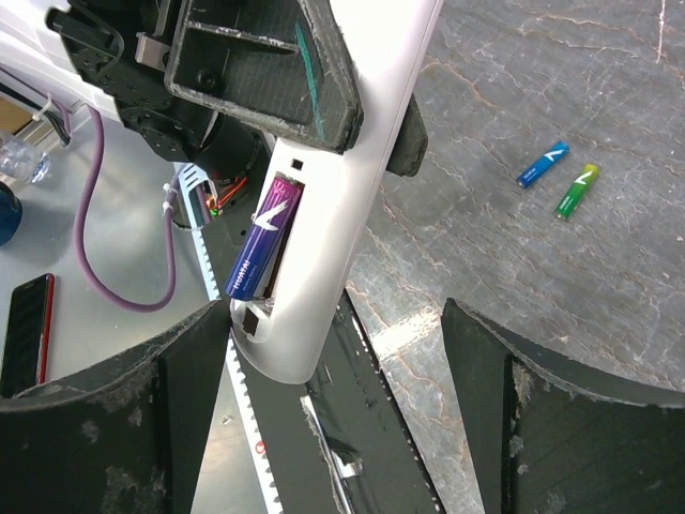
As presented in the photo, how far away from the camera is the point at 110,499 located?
0.242ft

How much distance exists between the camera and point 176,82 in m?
0.144

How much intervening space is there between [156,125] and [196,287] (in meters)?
0.166

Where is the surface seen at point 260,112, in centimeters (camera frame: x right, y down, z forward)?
(-2.4, -4.4, 12.6)

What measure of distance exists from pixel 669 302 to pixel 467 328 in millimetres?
217

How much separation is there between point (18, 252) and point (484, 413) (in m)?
0.688

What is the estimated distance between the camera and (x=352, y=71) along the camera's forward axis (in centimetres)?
11.1

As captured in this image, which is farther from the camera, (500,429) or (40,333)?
(40,333)

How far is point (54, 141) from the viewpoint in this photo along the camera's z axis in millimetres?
639

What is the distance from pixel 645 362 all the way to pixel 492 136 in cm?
19.6

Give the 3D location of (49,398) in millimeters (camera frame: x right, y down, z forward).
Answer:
(-49, 24, 70)

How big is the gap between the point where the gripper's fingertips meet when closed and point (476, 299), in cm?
19.0

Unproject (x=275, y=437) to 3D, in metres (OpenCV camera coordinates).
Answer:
(-0.053, 0.146, 0.338)

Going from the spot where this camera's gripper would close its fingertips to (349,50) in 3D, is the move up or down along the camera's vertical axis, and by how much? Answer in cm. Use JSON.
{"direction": "up", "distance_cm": 7.5}

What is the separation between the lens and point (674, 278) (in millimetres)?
262

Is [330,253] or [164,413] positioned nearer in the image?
[164,413]

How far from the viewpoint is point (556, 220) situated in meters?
0.302

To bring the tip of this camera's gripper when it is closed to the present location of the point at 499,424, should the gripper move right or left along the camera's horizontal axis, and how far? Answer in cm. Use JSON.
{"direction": "right", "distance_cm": 4.0}

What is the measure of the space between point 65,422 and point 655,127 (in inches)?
14.57

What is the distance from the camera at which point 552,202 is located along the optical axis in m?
0.307

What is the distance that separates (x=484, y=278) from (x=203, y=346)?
0.240 meters

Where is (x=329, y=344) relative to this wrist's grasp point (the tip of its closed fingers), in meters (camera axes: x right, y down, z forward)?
(-0.007, 0.053, 0.198)

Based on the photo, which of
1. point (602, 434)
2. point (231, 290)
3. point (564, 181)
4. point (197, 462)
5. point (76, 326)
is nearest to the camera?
point (602, 434)

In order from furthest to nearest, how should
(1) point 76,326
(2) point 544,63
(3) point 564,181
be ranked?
(1) point 76,326
(2) point 544,63
(3) point 564,181

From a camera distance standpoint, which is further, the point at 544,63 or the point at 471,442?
the point at 544,63

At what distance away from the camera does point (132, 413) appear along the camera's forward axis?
79 mm

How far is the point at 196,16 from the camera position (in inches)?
5.50
